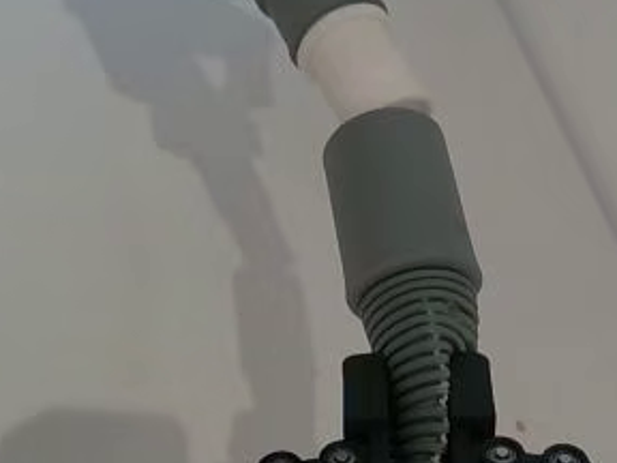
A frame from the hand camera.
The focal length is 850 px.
Q1. Depth reading at the sleeve located at (352, 54)?
A1. 19.1 centimetres, roughly.

Q2. Where along the depth axis is the spot at (54, 206), counting from the camera?
A2. 30.9 centimetres.

Q3. Depth comparison between the spot at (566, 84) and the spot at (427, 427): which is farther?
A3. The spot at (566, 84), I'd say.

Q4. How far is the spot at (585, 73) from me, looking through this camera?
A4. About 60.7 centimetres.

Q5. I want to know how far the spot at (450, 429) is from the camera.
A5. I'd estimate 15.2 centimetres.

Q6. Camera-to-spot at (211, 281) range?
A6. Its depth is about 31.4 centimetres.

Q7. Estimate depth: the spot at (444, 33).
A7. Close to 50.7 centimetres.

Q8. Estimate, in the real 3D scene, the distance from the sleeve located at (352, 54) to the spot at (450, 429).
A8. Roughly 8.7 centimetres in a straight line.

